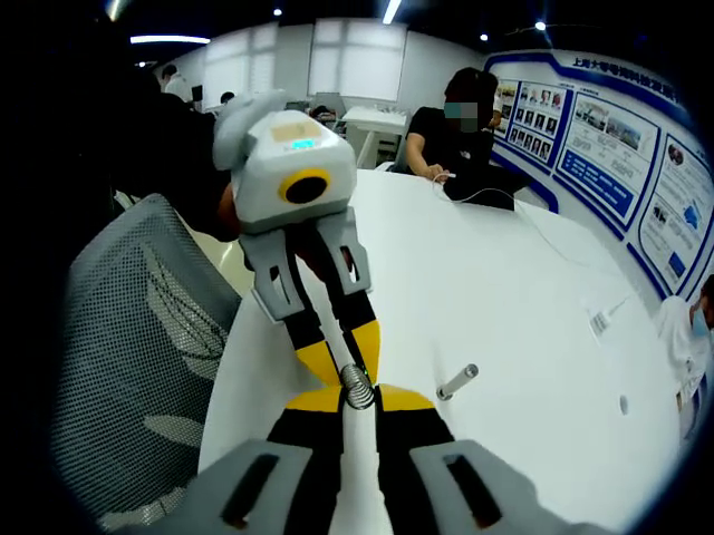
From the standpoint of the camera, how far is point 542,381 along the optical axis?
206 mm

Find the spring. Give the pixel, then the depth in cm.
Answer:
(355, 385), 12.2 cm

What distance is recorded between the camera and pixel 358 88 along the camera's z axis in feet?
10.631

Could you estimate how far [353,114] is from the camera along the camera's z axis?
1.944 meters

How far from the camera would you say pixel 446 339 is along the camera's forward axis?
249mm

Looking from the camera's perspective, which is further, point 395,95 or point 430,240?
point 395,95

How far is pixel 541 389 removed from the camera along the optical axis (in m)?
0.198

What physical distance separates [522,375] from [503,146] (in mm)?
3872

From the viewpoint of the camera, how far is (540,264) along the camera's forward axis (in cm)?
38.6

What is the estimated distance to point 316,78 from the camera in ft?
10.033

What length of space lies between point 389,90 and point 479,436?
4.685m

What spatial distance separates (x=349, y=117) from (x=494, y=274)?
1965 mm

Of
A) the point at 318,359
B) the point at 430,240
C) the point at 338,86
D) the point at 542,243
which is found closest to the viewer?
the point at 318,359

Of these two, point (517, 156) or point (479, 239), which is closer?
point (479, 239)

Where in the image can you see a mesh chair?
(145, 334)

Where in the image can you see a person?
(457, 134)

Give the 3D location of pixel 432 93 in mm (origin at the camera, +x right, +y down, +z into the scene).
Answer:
(1313, -3368, 3229)

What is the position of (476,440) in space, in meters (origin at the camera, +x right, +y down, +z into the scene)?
(0.110, 0.158, 0.163)

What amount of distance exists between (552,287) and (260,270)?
1.554 ft

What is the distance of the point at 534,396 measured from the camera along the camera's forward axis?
0.193m
